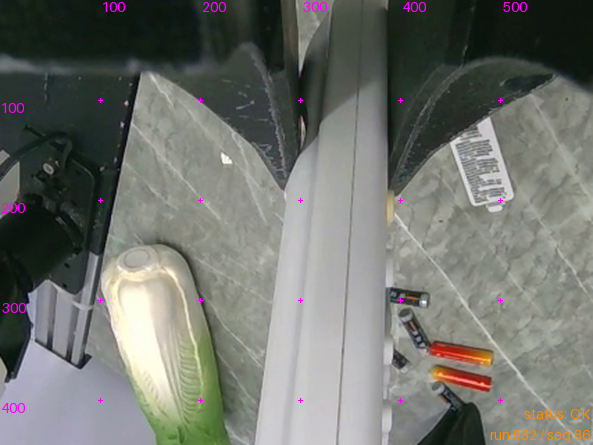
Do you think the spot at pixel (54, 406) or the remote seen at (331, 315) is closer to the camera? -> remote seen at (331, 315)
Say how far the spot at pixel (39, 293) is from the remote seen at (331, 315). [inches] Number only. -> 24.1
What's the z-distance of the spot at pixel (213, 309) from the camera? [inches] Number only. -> 19.4
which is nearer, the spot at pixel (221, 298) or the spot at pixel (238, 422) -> spot at pixel (221, 298)
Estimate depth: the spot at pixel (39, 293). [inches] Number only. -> 24.4
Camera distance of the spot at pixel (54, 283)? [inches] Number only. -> 22.6
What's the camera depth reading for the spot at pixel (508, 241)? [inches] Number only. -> 12.3
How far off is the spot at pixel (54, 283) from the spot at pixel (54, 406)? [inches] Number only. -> 7.8
